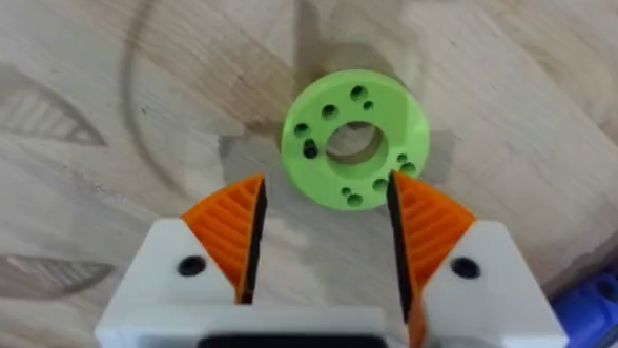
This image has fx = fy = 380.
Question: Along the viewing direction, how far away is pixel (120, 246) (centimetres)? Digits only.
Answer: 28.0

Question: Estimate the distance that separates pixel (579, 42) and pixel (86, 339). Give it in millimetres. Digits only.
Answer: 418

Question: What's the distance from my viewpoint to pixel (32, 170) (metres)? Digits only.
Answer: 0.248

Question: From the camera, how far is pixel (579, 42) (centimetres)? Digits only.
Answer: 22.5

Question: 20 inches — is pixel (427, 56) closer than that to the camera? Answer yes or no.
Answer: yes

